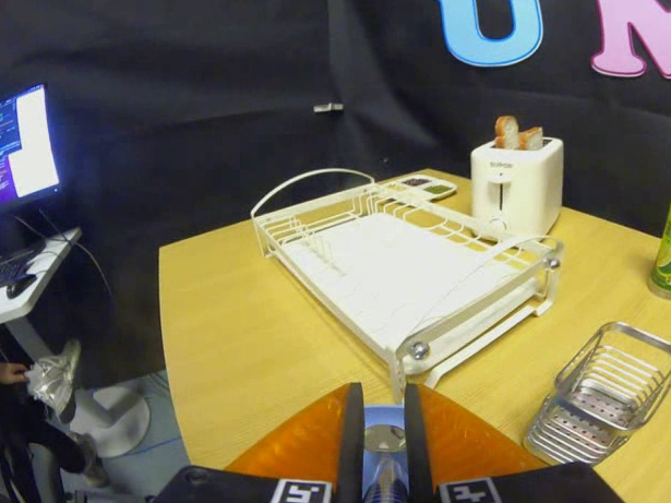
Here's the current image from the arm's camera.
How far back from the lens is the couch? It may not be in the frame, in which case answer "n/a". n/a
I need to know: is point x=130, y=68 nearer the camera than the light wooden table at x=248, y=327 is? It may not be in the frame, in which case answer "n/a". no
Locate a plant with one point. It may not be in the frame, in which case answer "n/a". n/a
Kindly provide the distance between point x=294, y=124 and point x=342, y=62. 0.316m
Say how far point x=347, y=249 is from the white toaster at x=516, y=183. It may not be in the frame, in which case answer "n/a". 0.283m
